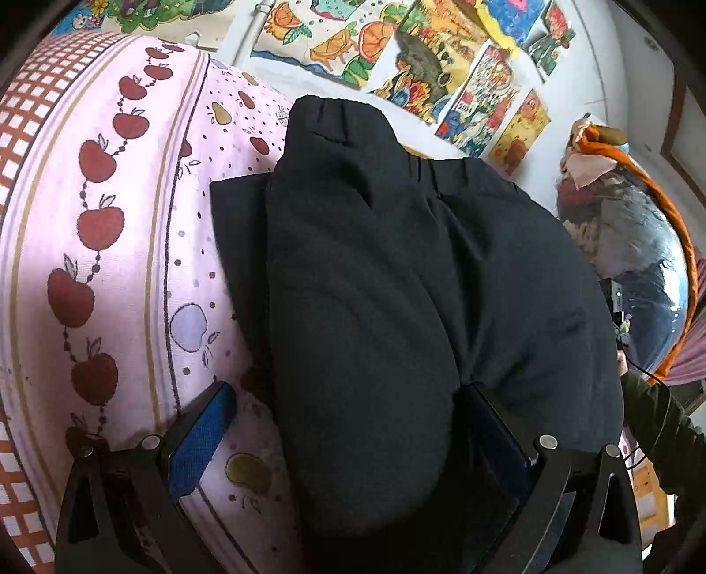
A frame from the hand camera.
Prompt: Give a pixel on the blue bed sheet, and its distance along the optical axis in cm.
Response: There isn't a blue bed sheet in this view.

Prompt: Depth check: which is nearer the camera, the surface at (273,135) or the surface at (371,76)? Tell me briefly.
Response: The surface at (273,135), by the look of it.

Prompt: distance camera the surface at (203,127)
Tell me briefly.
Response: Around 10.3 cm.

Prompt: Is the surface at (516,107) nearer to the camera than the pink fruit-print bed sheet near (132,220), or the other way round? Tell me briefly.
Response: Should be the pink fruit-print bed sheet near (132,220).

